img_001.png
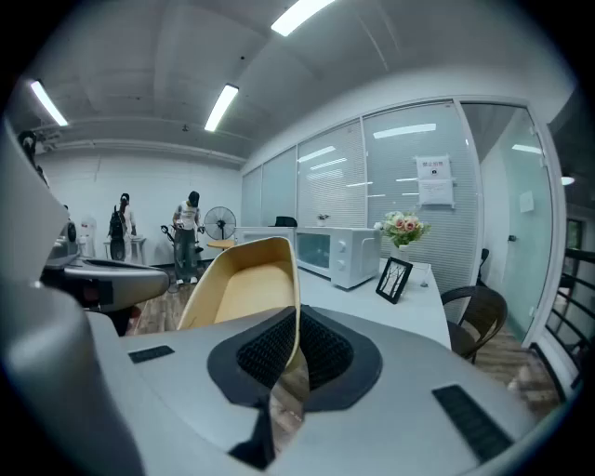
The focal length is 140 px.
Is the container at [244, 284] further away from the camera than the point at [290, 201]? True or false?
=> False
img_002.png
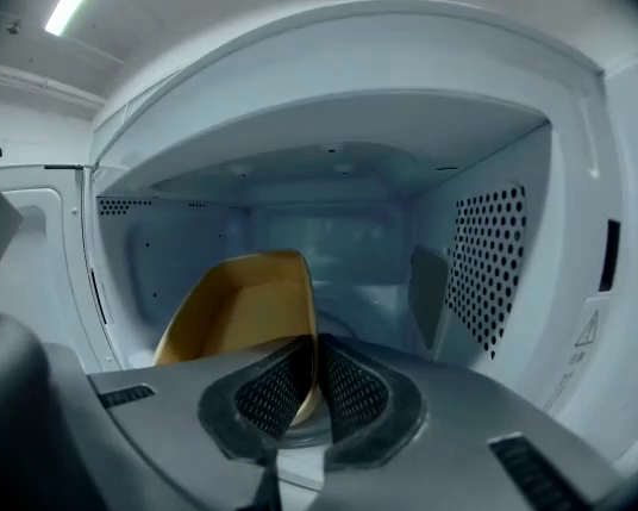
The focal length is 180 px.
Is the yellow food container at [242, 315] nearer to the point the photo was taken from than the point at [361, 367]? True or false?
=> False
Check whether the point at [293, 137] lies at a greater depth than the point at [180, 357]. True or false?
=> False
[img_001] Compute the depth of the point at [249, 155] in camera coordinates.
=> 3.29 m
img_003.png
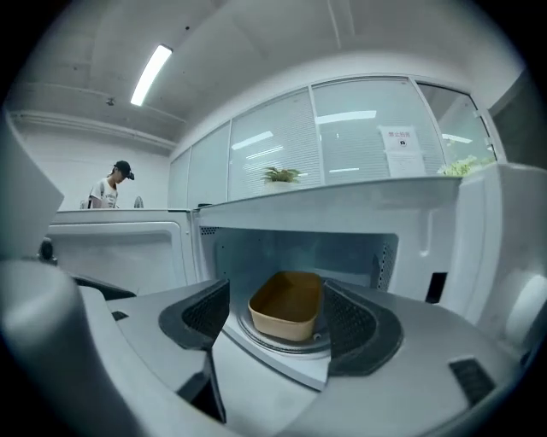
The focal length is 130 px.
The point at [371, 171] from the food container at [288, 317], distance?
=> 1.09 m
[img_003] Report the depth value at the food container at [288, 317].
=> 0.21 m
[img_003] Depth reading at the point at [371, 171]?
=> 0.83 m
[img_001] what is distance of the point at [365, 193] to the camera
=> 1.43 m
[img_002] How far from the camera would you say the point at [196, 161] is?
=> 0.08 m
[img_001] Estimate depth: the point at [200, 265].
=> 2.99 m
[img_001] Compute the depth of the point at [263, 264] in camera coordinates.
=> 0.20 m
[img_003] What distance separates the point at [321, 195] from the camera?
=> 0.09 m
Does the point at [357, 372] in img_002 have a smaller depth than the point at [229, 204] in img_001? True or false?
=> True
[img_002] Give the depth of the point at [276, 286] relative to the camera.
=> 0.20 m
